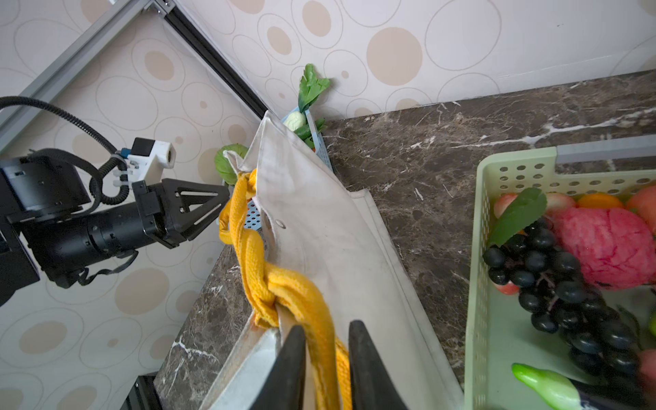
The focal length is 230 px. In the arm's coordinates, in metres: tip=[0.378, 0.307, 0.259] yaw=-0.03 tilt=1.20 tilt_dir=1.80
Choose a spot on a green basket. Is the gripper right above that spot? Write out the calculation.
Green basket: pixel (504, 340)
Going straight down, the gripper lands at: (325, 333)
Error right in the picture ~ 0.065 m
Error up in the picture ~ 0.021 m (measured parallel to the ground, though from here the point appears below the landing spot)
Picture right, in the arm's axes = (cos(yaw), sin(yaw)) = (cos(-0.03), sin(-0.03)) = (1.000, -0.030)
Picture up, in the arm's axes = (-sin(yaw), cos(yaw)) = (0.030, 1.000)
Move = error right * picture right + error up * picture up = 0.065 * (1.000, -0.030) + 0.021 * (0.030, 1.000) = (0.066, 0.019) m
Target = tip + move = (0.378, 0.307) + (0.066, 0.019) = (0.444, 0.326) m
Length of the move = sqrt(0.066**2 + 0.019**2) = 0.069 m
Lined up (within 0.02 m)? 0.069 >= 0.02, so no
